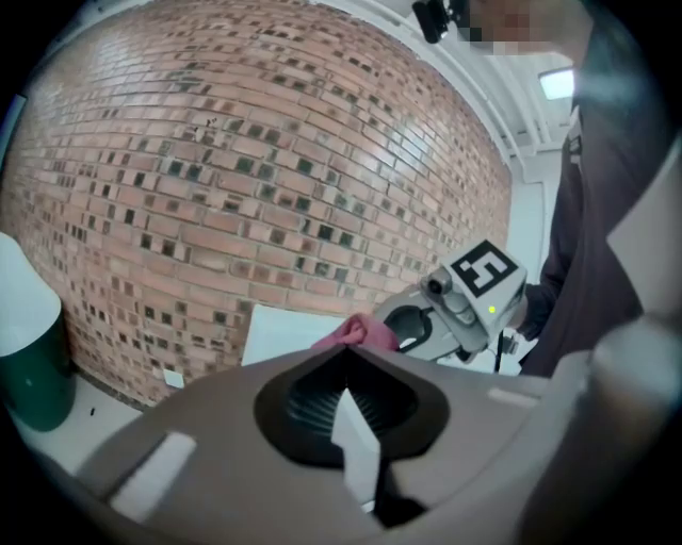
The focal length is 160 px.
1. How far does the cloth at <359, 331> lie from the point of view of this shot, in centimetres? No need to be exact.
14cm.
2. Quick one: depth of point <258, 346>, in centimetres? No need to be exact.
The camera is 35cm from point <258, 346>.
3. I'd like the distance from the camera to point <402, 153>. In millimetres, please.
Looks like 572mm.
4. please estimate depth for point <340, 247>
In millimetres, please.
Roughly 555mm from the viewpoint.
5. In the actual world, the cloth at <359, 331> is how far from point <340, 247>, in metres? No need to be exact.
Approximately 0.44m.
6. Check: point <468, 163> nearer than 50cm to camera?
No.
